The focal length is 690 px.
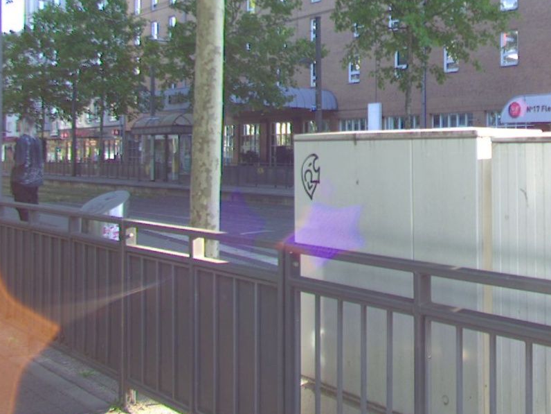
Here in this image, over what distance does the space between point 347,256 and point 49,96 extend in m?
44.2

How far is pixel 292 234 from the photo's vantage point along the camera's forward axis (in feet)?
46.9

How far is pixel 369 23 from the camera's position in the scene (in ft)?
67.1

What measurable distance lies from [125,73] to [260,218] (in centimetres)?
2477

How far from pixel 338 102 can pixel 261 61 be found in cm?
1381

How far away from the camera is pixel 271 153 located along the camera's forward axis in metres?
50.4

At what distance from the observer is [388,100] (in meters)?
39.9

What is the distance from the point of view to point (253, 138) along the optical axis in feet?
171

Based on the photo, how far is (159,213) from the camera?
20914mm

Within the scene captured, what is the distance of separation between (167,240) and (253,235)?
294 centimetres

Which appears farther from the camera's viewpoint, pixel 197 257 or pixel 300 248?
pixel 300 248

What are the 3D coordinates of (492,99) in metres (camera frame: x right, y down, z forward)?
(10.99, -5.26, 33.70)

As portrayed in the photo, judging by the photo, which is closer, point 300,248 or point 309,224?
point 300,248

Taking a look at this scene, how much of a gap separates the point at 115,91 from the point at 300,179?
121ft

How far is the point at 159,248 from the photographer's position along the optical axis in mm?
10793

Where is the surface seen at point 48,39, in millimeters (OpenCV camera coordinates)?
(-14509, -10688, 48247)

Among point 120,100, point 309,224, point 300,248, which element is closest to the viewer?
point 300,248

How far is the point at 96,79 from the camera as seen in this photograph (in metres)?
41.4

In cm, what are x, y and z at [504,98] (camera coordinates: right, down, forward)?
(1145, -518, 3304)

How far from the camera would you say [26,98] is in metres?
47.6

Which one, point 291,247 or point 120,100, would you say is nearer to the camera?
point 291,247

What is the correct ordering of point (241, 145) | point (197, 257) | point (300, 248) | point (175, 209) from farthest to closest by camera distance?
point (241, 145) → point (175, 209) → point (300, 248) → point (197, 257)

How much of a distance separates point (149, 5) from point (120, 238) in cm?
6201
